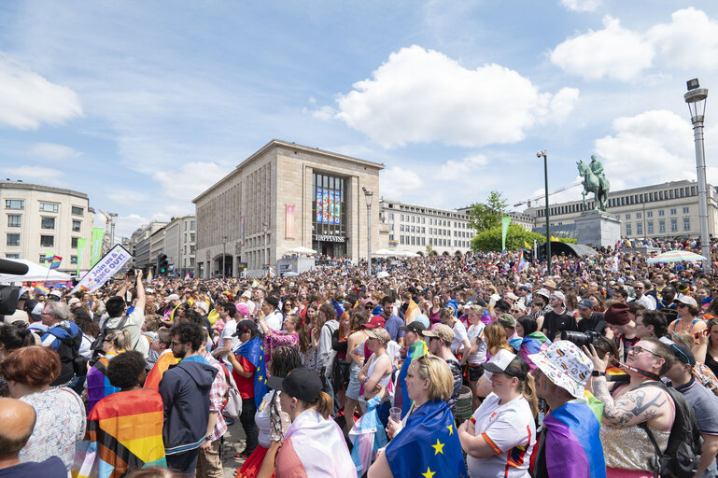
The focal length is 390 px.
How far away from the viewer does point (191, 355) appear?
390 centimetres

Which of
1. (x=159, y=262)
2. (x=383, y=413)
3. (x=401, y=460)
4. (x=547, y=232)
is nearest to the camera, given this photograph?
(x=401, y=460)

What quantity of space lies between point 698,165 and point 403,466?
55.6 ft

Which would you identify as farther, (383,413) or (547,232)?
(547,232)

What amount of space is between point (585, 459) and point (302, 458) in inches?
65.4

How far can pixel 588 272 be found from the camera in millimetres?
19828

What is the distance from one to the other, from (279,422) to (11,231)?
246 ft

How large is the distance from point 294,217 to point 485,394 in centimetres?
5131

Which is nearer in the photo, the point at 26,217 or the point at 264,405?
the point at 264,405

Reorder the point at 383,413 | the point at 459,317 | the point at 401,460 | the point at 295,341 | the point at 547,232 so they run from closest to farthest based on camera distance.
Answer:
the point at 401,460, the point at 383,413, the point at 295,341, the point at 459,317, the point at 547,232

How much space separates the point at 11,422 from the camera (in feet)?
6.33

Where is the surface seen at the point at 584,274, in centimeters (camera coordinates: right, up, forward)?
(1123, -179, 1927)

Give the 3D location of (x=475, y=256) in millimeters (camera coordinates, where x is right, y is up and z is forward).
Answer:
(10844, -1605, 35875)

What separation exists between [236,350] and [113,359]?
213cm

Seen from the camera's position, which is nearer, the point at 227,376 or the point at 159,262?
the point at 227,376

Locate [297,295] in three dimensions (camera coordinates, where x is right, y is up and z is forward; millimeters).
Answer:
(-1666, -1527, 10438)

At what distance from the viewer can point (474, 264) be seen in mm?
29516

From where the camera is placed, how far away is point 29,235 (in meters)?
57.9

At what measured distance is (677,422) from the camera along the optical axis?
2.64 metres

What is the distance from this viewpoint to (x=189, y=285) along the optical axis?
20.2 metres

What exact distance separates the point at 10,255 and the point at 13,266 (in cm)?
7212

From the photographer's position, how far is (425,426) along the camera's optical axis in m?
2.50

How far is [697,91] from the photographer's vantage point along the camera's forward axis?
1323 cm
